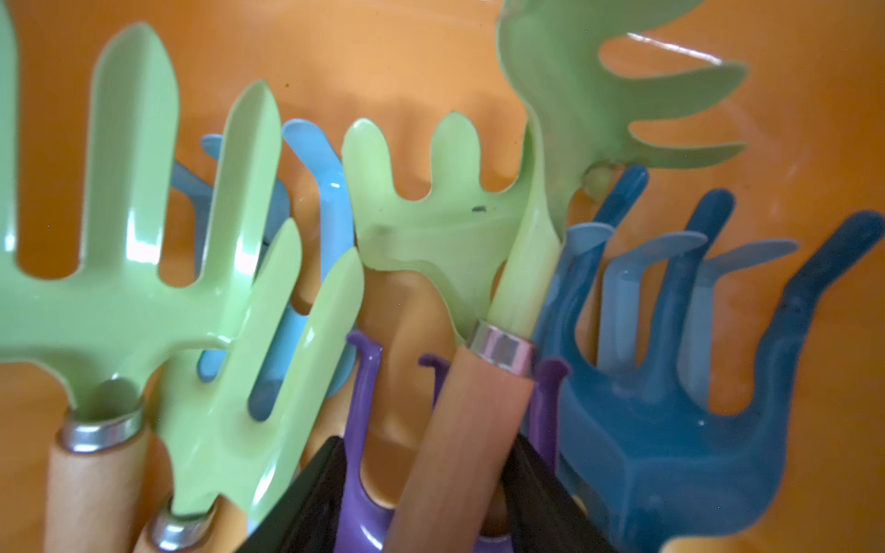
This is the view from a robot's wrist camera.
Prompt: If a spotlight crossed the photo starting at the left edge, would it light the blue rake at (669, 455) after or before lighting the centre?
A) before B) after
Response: B

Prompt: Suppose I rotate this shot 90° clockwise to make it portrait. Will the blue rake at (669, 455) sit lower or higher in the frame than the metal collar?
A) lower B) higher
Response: A

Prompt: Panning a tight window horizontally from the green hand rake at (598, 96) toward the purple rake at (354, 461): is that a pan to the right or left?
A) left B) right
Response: A

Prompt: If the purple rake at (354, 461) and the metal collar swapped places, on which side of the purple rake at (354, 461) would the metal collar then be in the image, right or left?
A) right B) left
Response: B

